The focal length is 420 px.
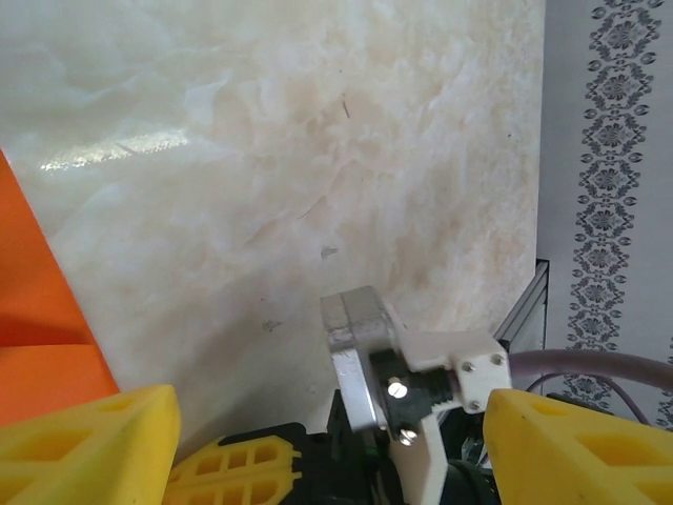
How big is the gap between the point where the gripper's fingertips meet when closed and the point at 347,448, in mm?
81

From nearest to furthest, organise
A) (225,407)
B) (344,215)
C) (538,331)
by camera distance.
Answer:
(225,407) → (344,215) → (538,331)

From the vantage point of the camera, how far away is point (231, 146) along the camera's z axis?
173 mm

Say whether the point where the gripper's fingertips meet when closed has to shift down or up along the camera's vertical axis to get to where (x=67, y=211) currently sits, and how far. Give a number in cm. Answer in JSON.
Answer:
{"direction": "up", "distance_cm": 4.8}

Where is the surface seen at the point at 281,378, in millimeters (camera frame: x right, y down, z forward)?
(-25, 64, 216)

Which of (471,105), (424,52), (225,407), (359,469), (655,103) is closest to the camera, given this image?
(359,469)

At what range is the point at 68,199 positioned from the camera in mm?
129

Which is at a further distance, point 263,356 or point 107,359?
point 263,356

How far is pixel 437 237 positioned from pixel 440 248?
0.01 metres

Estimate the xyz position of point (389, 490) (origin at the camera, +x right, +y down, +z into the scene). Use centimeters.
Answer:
(2.2, 8.6, 15.0)

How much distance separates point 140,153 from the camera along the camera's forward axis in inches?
5.67

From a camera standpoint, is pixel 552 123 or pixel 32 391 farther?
pixel 552 123

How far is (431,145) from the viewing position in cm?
30.6

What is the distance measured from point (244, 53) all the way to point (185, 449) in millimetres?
169

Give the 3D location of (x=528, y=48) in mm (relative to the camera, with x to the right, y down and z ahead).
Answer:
(217, -226, 446)

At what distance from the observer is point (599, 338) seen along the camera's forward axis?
0.65 meters

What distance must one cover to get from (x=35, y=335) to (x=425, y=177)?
0.838 ft

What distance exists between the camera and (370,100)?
0.24 m

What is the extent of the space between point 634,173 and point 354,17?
1.653 feet

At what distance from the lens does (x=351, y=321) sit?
0.455 feet

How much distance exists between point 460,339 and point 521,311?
0.50 metres

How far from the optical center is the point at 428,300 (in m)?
0.34

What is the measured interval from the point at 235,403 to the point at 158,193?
10.3 centimetres

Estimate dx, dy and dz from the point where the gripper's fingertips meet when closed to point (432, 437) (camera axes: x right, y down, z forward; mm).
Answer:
(31, 22, 33)

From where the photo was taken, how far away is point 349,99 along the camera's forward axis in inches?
8.94

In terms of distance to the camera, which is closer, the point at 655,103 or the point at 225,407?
the point at 225,407

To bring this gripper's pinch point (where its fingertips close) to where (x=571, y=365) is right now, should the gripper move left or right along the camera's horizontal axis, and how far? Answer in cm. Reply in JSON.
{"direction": "right", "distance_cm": 7.6}
